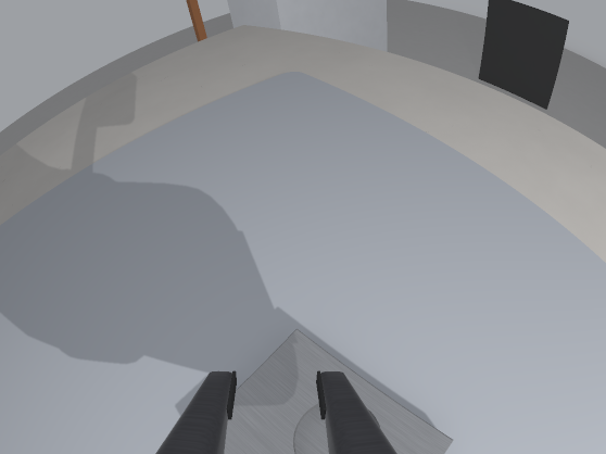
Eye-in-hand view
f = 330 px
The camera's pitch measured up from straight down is 41 degrees.
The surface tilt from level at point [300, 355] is 0 degrees.
